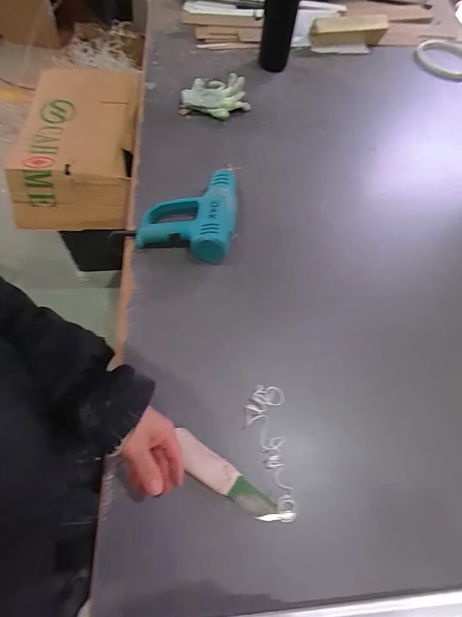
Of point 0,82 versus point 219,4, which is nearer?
point 219,4

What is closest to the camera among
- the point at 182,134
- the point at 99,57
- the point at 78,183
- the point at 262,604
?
the point at 262,604

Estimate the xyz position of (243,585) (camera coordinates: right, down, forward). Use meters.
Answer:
(0.016, 0.380, 0.493)

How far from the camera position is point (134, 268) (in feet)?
2.284

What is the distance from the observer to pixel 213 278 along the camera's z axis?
2.272ft

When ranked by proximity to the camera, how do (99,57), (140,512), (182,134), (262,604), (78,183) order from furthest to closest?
(99,57)
(78,183)
(182,134)
(140,512)
(262,604)

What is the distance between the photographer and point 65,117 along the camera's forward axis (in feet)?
3.655

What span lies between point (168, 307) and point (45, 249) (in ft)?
3.711

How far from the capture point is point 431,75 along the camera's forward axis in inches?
46.17

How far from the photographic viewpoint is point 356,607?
47.9 centimetres

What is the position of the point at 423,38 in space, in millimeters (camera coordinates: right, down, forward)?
(707, -998, 1252)

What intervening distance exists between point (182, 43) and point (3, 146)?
1156mm

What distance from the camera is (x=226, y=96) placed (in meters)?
0.914

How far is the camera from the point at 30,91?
1.686 metres

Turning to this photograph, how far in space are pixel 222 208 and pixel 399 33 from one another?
117.1cm

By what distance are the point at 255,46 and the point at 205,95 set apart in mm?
370

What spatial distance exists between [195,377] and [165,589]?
0.298 meters

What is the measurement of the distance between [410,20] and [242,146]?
39.63 inches

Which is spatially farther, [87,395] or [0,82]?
[0,82]

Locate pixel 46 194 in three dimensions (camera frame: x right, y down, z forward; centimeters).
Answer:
(-57.3, -35.4, 105.9)

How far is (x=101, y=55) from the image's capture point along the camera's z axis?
1.542m

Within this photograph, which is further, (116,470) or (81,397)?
(116,470)

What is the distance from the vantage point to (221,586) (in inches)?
19.36
